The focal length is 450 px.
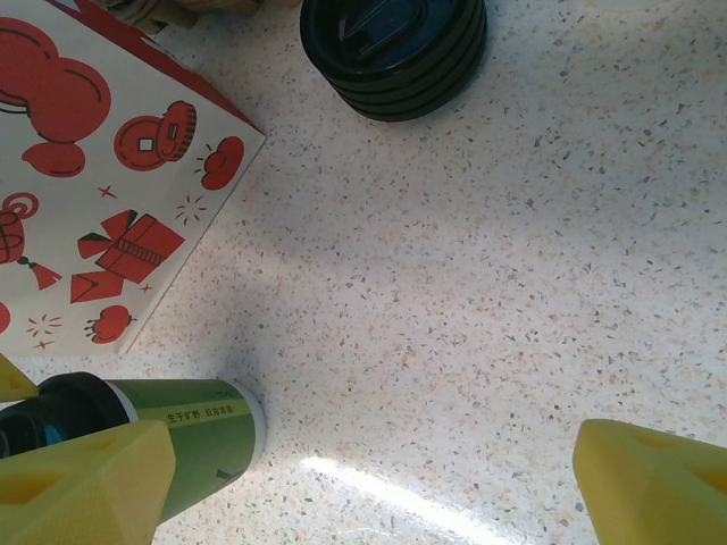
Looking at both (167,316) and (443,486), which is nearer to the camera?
(443,486)

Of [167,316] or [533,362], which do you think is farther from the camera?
[167,316]

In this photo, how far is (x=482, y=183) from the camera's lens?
237mm

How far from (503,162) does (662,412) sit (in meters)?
0.14

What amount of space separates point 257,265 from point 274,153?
0.255 feet

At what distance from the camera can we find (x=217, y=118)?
277mm

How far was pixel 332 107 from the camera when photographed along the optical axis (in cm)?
28.8

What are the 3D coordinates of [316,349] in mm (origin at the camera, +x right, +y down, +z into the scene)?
(-30, 44, 273)

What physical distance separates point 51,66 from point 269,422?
0.22m

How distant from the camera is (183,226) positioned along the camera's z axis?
1.030ft

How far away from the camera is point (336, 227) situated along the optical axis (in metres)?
0.28

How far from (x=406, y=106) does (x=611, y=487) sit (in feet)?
0.64

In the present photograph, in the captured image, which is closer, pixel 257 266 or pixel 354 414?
pixel 354 414

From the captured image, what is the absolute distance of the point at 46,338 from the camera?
0.968 ft

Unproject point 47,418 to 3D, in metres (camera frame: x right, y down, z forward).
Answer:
(-0.135, 0.060, 0.187)

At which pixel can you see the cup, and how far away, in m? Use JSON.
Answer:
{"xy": [193, 436], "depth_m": 0.227}

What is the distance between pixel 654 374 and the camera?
19.1 cm

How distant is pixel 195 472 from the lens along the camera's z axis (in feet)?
0.74
